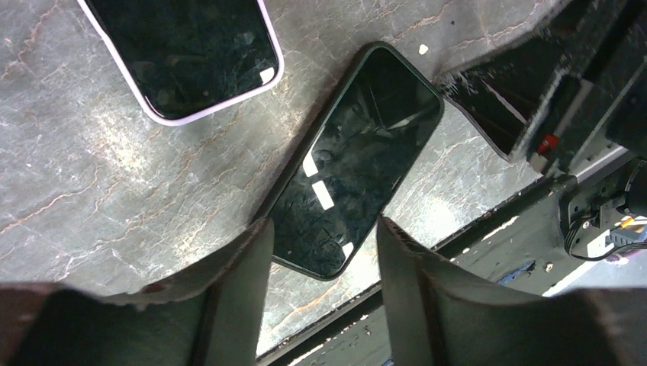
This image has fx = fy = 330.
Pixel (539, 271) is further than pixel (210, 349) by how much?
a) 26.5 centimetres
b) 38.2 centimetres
a
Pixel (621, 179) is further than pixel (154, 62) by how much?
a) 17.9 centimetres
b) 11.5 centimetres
a
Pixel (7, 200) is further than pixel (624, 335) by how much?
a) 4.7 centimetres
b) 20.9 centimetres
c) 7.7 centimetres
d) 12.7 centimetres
d
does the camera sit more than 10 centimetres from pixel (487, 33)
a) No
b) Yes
b
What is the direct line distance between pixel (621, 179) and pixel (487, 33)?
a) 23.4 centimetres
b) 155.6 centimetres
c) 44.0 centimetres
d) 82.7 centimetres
a
